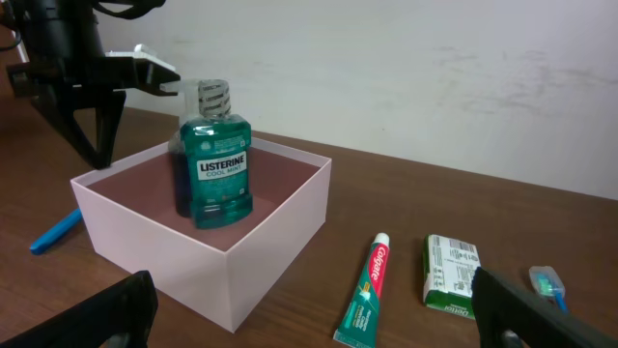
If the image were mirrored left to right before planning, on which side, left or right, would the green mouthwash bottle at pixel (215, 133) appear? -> right
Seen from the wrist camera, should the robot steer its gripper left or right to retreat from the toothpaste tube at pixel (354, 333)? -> left
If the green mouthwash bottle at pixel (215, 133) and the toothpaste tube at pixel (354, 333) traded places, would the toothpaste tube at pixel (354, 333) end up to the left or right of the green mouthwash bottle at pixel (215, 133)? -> left
